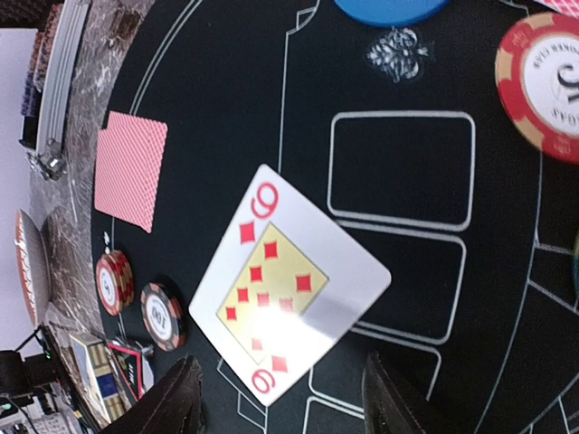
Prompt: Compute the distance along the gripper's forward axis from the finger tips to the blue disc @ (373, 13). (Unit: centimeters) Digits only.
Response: 4.1

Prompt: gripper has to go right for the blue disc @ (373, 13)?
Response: Yes.

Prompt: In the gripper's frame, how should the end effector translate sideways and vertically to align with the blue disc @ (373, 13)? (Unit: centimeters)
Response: right by 2.9, then up by 11.1

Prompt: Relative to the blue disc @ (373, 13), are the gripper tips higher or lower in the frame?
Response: Lower.

